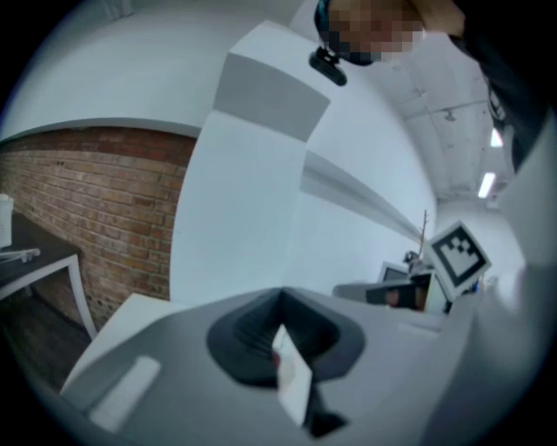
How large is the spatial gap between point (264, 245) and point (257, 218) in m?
0.099

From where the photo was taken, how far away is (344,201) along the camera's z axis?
844 mm

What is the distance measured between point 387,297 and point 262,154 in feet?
1.614

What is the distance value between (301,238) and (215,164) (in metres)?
0.551

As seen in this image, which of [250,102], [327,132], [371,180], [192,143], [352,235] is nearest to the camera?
[250,102]

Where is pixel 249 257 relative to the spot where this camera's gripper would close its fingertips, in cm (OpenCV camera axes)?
(-11.4, 6.9, 33.2)

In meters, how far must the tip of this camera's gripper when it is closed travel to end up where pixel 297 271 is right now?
0.664

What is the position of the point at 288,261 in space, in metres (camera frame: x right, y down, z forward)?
(0.048, 0.217, 0.700)

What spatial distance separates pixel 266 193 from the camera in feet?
1.480

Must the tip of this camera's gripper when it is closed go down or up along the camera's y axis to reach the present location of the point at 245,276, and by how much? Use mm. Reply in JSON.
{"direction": "down", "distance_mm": 141}

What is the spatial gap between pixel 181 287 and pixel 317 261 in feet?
2.324

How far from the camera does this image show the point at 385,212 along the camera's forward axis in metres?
1.109

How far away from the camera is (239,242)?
428mm

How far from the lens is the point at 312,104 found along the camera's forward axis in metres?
0.375

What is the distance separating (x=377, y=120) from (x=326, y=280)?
1.414 m

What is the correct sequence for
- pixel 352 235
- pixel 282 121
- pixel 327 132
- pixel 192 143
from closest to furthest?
pixel 282 121
pixel 192 143
pixel 327 132
pixel 352 235

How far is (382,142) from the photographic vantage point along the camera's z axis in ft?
2.740

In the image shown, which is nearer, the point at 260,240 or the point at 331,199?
the point at 260,240

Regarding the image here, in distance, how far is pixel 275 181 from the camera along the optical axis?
1.510ft

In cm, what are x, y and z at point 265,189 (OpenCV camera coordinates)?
(-5.1, -11.5, 44.7)

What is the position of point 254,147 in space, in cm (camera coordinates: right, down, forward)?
(-8.9, -26.3, 42.2)

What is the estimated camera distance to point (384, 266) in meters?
0.818

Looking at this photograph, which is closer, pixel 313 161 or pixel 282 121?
pixel 282 121

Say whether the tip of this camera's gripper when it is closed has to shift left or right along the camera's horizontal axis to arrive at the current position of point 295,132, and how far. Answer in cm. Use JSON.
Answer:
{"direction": "right", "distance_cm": 5.4}

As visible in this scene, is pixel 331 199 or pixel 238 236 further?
pixel 331 199

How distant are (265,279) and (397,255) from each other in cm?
180.9

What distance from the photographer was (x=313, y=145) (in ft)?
1.774
